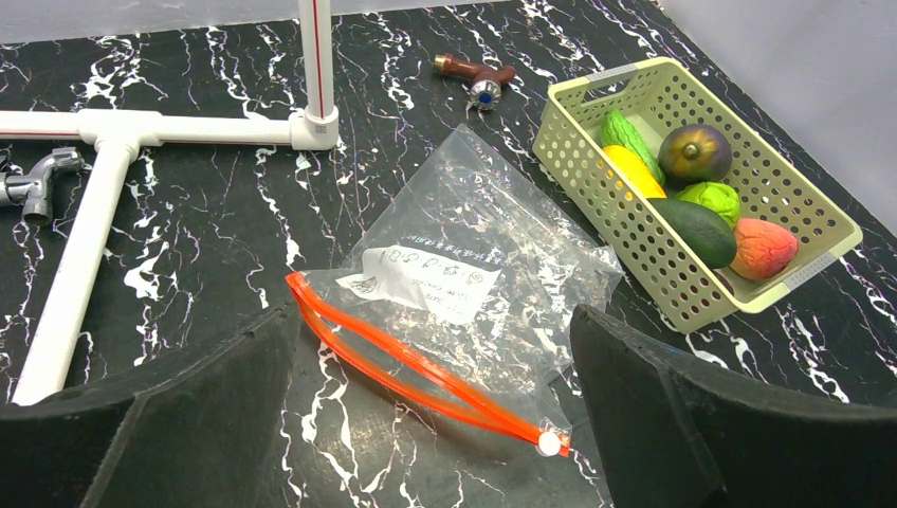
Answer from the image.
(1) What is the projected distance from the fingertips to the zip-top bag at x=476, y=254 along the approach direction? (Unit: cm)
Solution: Estimated 14.7 cm.
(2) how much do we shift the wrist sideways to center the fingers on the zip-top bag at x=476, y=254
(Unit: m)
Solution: Should be 0.030 m right.
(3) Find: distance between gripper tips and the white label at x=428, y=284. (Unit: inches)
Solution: Estimated at 7.1 in.
